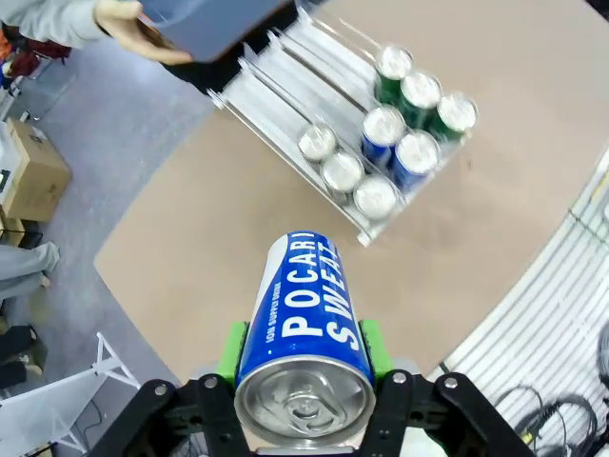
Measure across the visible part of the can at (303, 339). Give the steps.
Physical size: about 4.1 cm
Opposite edges: (245, 339), (362, 339)
Apparent size = 362 - 245 = 117 px
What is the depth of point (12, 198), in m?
1.384
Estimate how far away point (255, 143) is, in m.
0.571
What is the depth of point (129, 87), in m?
1.706
